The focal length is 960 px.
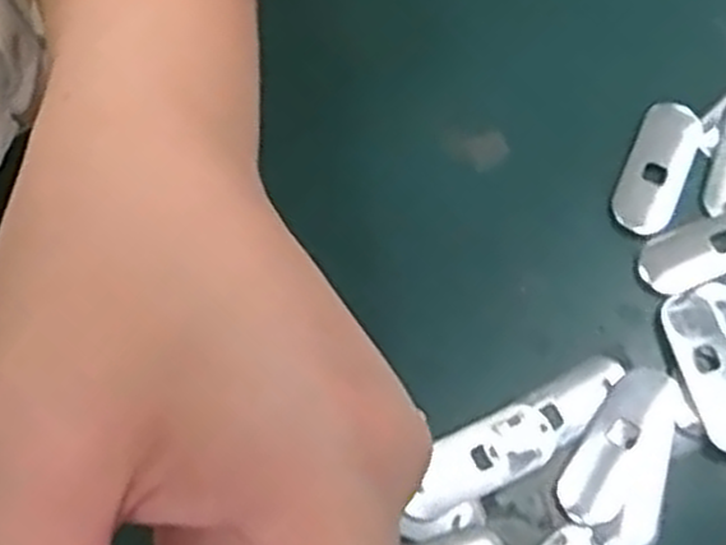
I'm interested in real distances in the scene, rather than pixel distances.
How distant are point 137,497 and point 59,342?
0.024m

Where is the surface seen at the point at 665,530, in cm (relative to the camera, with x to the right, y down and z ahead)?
(8.7, 7.4, 28.5)

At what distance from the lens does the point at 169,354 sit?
13.3 cm

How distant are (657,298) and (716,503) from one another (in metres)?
0.063

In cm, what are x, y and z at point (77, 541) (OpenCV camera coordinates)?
(-4.0, 3.7, 13.4)

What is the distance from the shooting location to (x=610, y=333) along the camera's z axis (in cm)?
30.4

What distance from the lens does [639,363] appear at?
0.299 meters

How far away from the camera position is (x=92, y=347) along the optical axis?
0.134 meters

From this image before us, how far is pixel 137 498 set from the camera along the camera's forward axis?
0.448 ft

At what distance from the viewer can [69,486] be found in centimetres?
13.3

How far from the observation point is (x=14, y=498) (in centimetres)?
13.5

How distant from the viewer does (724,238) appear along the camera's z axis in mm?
312

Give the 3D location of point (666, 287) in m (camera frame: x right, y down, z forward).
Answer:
(0.097, 0.005, 0.310)

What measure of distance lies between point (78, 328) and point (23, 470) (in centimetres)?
2.1

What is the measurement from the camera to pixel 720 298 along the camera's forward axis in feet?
1.009

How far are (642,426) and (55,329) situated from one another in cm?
20.3

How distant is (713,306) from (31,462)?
0.233 meters
